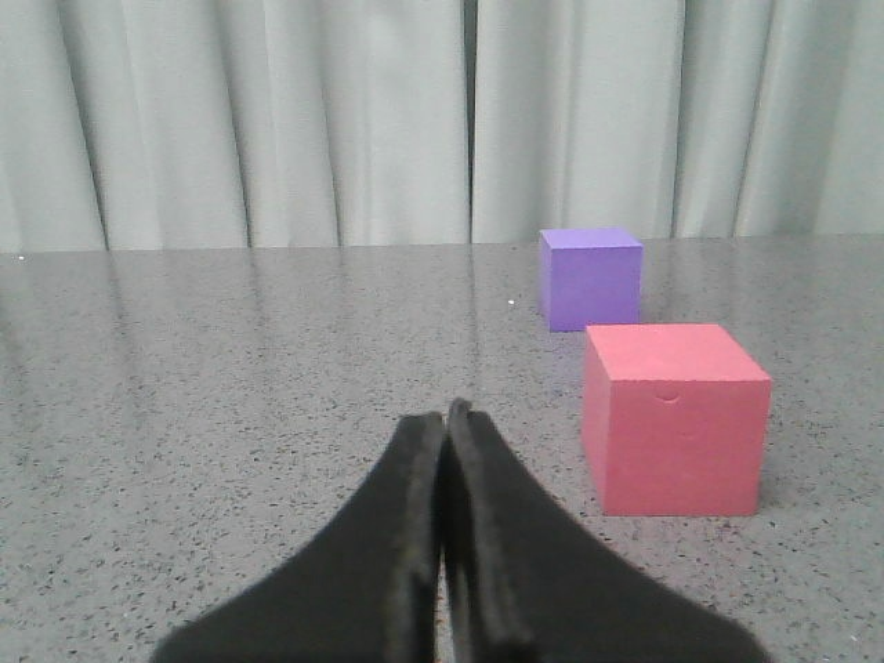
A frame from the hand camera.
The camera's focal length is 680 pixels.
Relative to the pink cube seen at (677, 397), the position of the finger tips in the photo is lower.
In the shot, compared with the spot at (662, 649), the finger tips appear higher.
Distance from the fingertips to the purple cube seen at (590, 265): 356mm.
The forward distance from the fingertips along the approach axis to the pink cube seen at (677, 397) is 132mm.
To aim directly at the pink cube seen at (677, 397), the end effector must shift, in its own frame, down.
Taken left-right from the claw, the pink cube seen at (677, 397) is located 91mm to the right.
